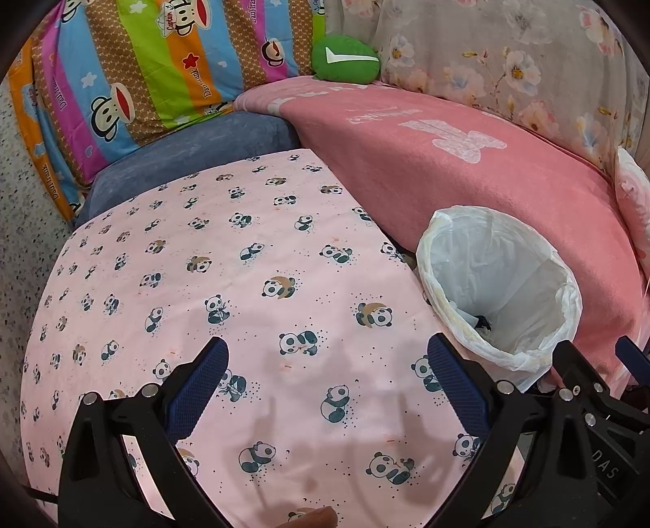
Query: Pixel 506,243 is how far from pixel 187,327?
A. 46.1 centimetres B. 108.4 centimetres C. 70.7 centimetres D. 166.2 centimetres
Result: A
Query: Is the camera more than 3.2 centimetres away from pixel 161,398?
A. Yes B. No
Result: A
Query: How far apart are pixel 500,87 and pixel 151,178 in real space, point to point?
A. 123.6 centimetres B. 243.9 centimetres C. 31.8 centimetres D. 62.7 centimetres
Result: A
